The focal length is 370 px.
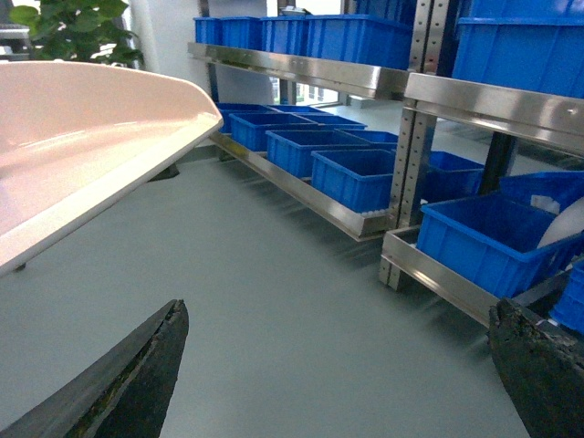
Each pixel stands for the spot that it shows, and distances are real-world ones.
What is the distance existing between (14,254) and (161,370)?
136 millimetres

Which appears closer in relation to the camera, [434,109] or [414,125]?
[434,109]

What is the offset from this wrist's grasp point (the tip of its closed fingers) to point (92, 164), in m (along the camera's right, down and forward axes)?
(-0.160, -0.069, 0.168)

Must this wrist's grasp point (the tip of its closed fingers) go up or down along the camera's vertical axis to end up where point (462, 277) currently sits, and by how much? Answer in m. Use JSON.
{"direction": "down", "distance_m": 0.135}

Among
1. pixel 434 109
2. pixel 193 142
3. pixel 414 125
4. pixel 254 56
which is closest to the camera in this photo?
pixel 193 142

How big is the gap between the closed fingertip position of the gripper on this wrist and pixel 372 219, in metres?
1.43

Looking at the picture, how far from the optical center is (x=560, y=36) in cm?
79.5

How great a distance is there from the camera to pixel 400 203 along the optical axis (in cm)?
146.1

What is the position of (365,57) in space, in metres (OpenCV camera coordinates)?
(0.241, -0.600, 1.278)

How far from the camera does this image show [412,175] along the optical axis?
54.02 inches

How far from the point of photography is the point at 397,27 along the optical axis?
1.27 m

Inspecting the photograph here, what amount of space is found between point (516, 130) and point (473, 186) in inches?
41.53

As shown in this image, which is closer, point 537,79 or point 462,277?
point 537,79

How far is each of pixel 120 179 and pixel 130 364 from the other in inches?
7.17

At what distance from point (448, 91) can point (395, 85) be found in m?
0.26

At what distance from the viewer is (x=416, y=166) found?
4.423 ft

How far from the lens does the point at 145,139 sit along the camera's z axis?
29.4cm

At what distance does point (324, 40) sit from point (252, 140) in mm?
931

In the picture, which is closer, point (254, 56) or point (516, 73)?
point (516, 73)

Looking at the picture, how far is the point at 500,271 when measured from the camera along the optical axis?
3.423 ft

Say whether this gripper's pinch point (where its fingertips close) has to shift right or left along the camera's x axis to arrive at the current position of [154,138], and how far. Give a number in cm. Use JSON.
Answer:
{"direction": "left", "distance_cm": 12.4}

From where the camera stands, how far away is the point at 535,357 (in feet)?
0.26

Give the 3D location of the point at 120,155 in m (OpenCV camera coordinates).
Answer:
(-0.134, -0.055, 0.278)

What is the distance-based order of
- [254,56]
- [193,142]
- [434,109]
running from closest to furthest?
[193,142] → [434,109] → [254,56]

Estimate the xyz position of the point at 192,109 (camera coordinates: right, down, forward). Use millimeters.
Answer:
(-88, -101, 310)

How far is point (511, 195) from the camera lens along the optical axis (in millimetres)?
1514

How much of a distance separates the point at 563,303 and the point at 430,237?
0.41 metres
